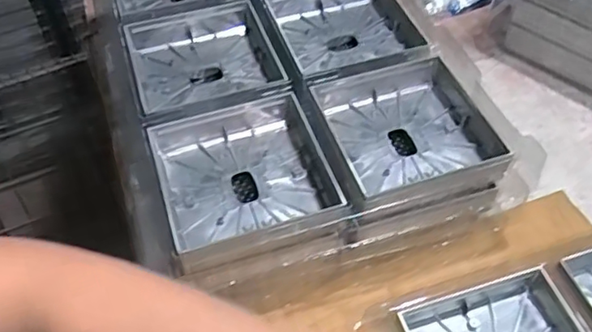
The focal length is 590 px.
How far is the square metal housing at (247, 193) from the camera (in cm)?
49.4
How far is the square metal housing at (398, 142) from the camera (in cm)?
52.5
